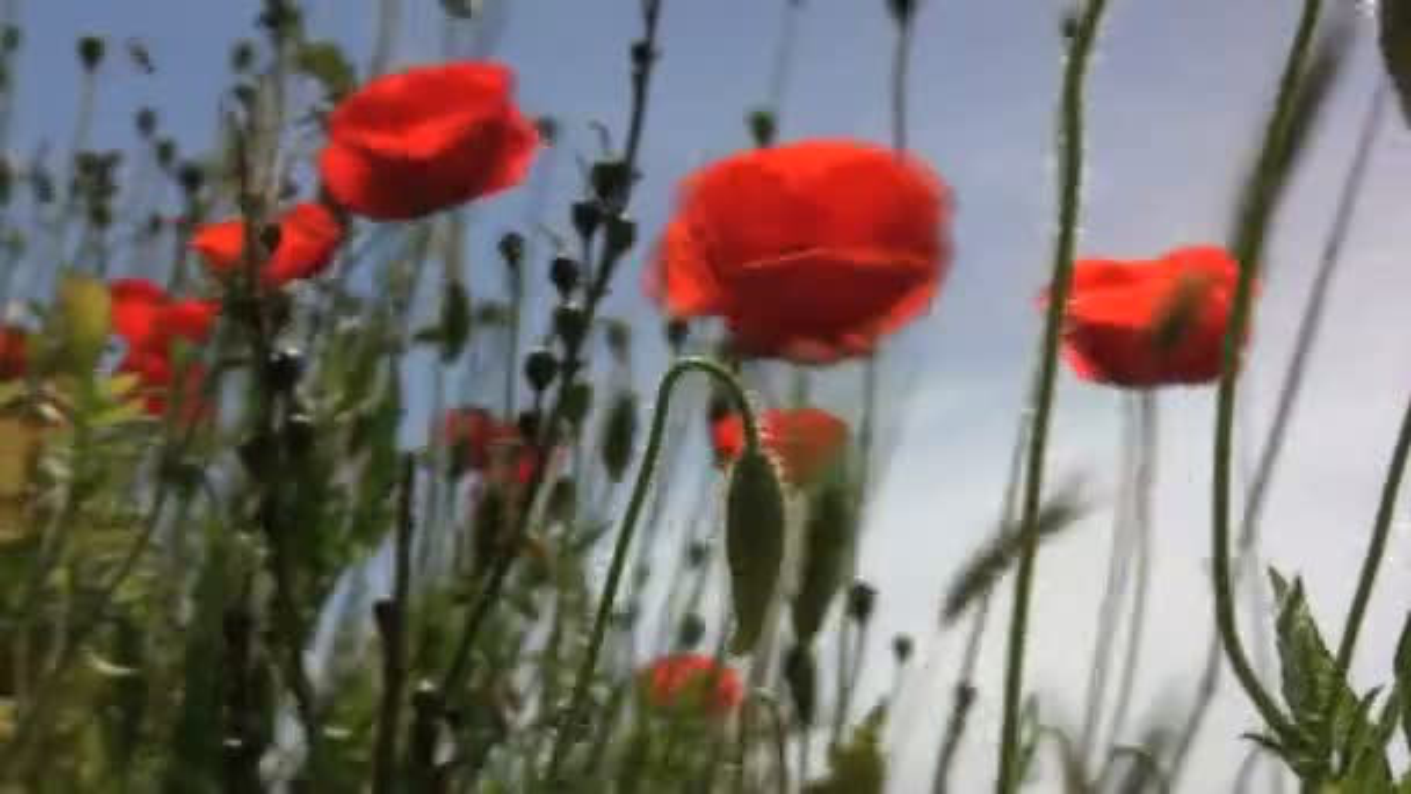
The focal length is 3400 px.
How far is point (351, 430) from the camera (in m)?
0.784
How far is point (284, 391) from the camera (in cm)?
64.2
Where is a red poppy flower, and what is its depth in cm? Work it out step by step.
Location: (806, 247)
Edges: (648, 270), (948, 233)
Size in the image = √((948 − 648)² + (270 − 233)²) = 302 px
Actual size ≈ 6.0 cm
Distance = focal length × actual size / size in the image = 3400 × 6.0 / 302 = 67.5 cm
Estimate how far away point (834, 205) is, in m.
0.684
